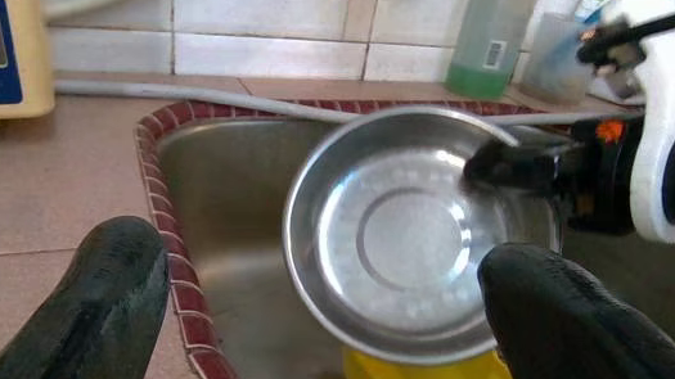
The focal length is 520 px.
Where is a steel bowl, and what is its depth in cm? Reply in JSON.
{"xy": [387, 231], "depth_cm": 28.2}
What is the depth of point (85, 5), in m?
0.401
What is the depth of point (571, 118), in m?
0.484
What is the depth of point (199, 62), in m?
0.460
